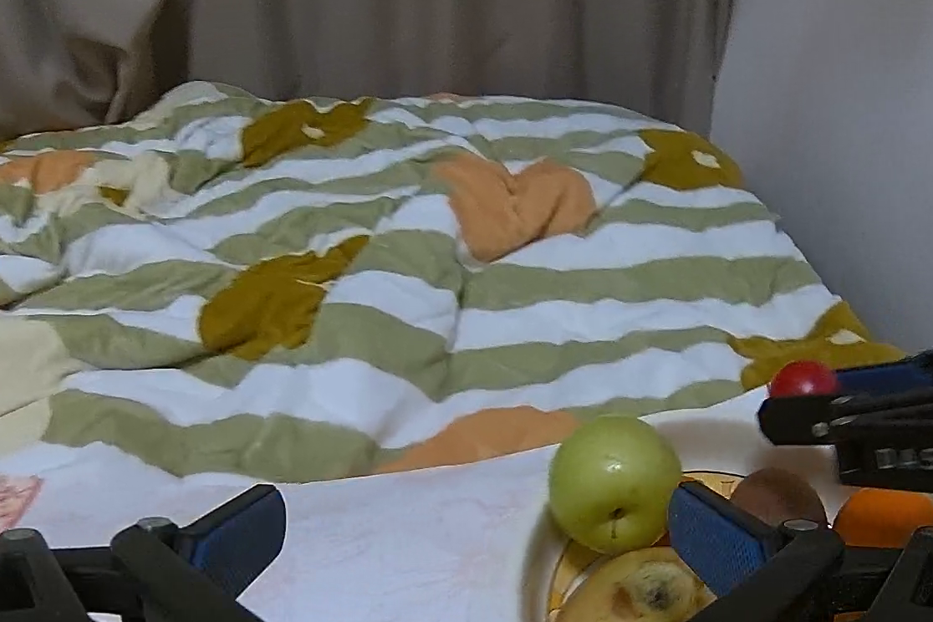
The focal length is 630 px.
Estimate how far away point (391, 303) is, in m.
0.614
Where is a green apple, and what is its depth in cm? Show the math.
Position in the image: (615, 483)
Endpoints: (592, 551), (631, 417)
Apparent size = √((631 − 592)² + (551 − 417)²) = 140 px
True size ≈ 5.3 cm
Distance = focal length × true size ÷ apparent size = 630 × 5.3 ÷ 140 = 23.9 cm
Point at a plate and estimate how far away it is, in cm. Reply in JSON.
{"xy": [542, 590], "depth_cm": 24.1}
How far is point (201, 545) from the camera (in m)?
0.104
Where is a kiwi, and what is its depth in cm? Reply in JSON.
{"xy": [778, 496], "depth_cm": 24.3}
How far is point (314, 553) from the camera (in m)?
0.266
